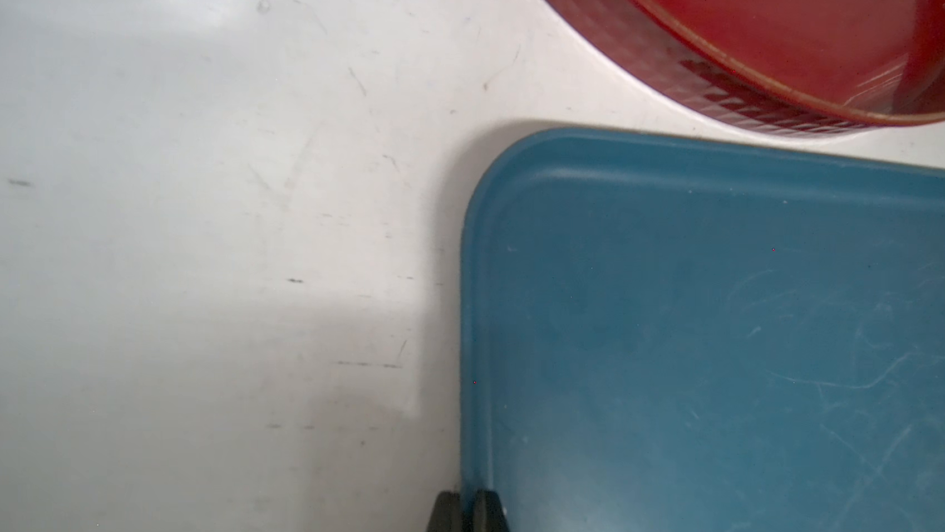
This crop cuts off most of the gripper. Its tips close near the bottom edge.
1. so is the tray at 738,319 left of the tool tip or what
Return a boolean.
False
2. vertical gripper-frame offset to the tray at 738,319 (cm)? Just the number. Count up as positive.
+2.8
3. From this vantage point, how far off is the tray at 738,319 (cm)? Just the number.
11.8
